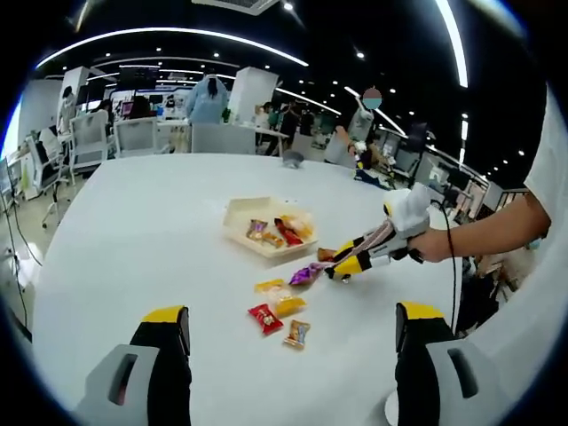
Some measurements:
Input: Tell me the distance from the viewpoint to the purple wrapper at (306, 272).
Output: 303 millimeters
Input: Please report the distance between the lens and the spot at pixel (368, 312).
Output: 278 millimeters
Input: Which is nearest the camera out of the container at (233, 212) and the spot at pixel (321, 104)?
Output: the container at (233, 212)
